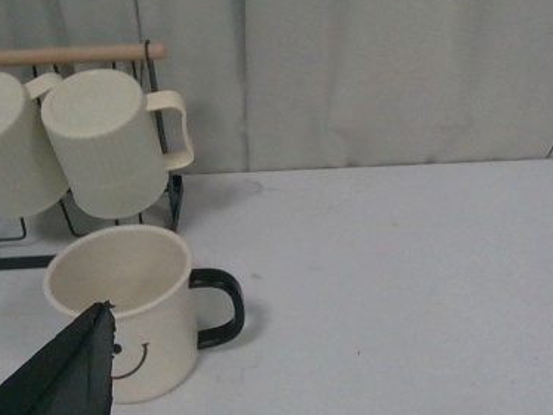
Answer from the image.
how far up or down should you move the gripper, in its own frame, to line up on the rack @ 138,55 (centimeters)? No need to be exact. It's 9 centimeters down in the gripper's frame.
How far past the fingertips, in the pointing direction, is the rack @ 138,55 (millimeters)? It's 389 millimeters.
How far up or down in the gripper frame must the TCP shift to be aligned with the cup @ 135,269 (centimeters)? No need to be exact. You'd move 20 centimeters down.
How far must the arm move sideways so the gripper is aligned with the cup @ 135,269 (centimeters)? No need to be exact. I'd say 12 centimeters left.
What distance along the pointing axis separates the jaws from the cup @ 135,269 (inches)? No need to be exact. About 10 inches, forward only.
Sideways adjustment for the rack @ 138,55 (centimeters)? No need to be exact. Maybe 13 centimeters left.
